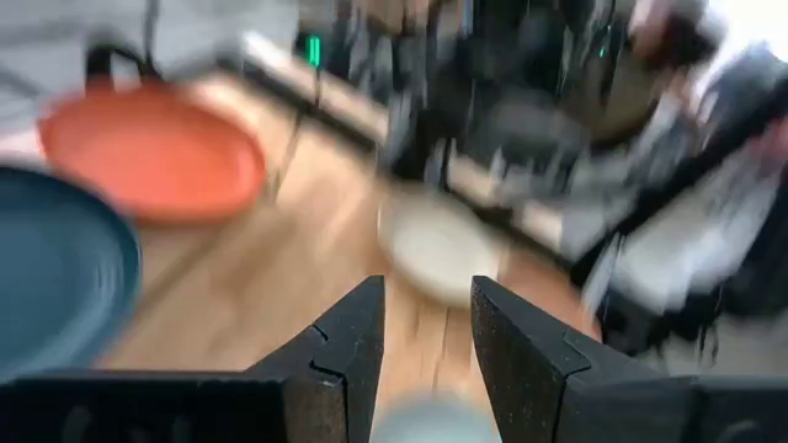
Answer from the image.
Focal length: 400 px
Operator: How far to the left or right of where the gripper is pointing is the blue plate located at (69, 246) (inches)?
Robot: 10 in left to line up with the blue plate located at (69, 246).
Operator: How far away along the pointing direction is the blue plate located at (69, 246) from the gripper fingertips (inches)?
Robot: 7 in from the fingertips.
